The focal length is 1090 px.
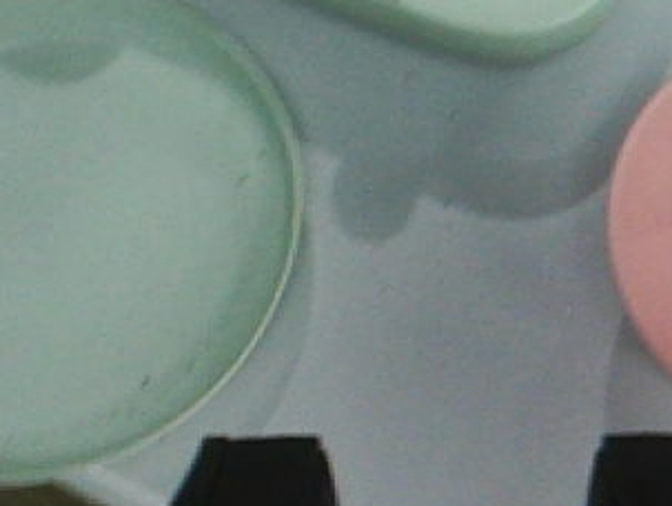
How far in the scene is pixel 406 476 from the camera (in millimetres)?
362

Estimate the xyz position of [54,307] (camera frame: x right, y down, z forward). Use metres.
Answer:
(-0.098, 0.019, 0.395)

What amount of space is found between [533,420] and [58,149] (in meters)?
0.20

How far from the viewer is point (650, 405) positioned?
356 millimetres

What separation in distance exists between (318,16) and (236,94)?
45 mm

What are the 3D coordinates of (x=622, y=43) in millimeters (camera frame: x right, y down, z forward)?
(105, -77, 394)

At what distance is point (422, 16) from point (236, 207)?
0.10 meters

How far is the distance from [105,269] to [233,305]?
5.0 centimetres

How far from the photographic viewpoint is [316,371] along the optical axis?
1.236ft

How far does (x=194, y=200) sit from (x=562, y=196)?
0.432ft

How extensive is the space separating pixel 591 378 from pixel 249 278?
12.2 centimetres

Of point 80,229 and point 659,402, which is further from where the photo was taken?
point 80,229

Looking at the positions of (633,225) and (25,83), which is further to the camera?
(25,83)

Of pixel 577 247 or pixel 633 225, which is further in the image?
pixel 577 247

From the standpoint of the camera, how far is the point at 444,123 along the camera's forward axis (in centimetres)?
39.6

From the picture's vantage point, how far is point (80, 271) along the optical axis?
39.7 centimetres

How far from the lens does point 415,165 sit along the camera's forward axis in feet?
1.29

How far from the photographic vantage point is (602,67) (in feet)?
1.29

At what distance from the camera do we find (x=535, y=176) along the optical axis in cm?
38.5

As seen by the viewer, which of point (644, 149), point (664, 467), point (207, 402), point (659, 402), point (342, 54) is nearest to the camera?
point (664, 467)

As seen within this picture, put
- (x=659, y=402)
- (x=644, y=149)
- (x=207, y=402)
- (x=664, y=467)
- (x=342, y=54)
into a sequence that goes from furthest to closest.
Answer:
(x=342, y=54)
(x=207, y=402)
(x=659, y=402)
(x=644, y=149)
(x=664, y=467)

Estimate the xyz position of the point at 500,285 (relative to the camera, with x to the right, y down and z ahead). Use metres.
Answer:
(0.057, 0.011, 0.376)

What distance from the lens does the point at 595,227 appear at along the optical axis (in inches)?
14.82
